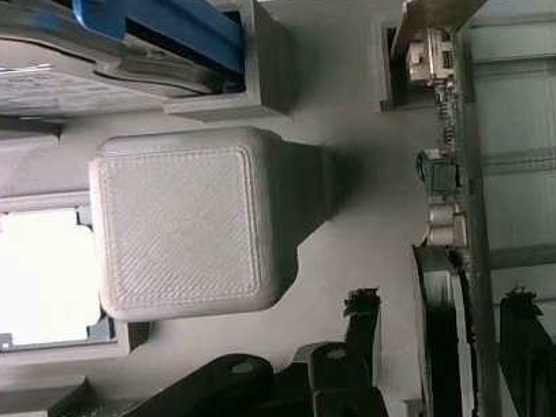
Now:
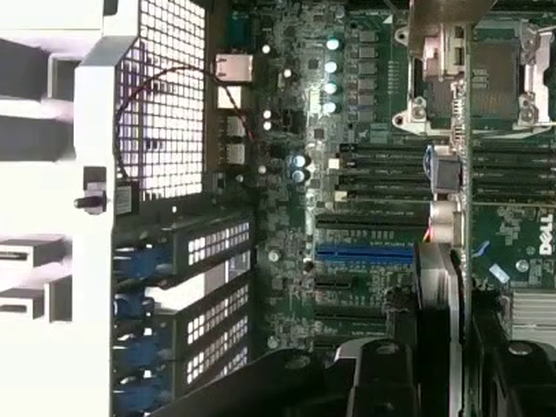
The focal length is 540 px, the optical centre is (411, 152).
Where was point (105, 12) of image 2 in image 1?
out of view
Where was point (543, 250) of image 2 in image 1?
out of view
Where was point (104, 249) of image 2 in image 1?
out of view
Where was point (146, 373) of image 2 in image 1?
out of view
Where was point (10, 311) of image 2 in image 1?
out of view
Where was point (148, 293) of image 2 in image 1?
out of view
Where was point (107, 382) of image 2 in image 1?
out of view
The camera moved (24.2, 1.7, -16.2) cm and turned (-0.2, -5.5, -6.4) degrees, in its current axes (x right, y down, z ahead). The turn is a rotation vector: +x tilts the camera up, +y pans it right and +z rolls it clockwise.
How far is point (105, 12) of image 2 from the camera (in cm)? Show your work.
In image 1: out of view, so can't triangulate
Estimated depth ≈ 22.8 cm
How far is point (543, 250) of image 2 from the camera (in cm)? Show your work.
In image 1: out of view, so can't triangulate
Estimated depth ≈ 34.4 cm
